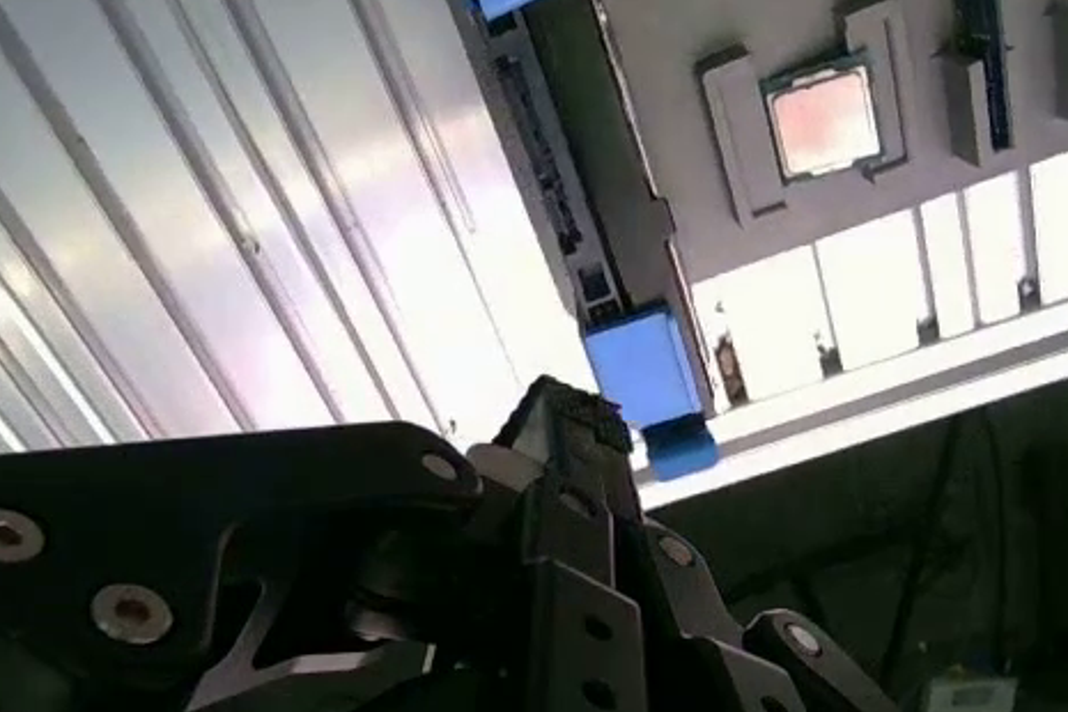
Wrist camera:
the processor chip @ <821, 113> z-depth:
30.5 cm
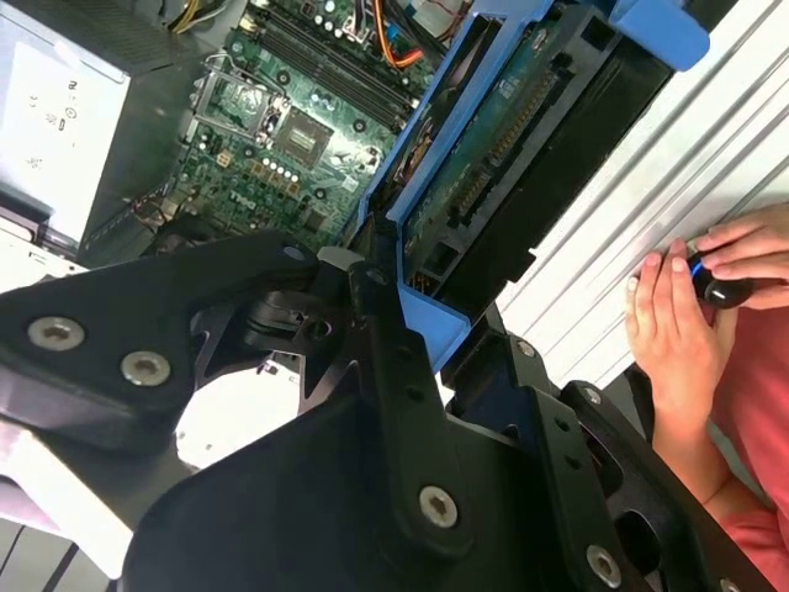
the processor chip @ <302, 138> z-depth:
44.0 cm
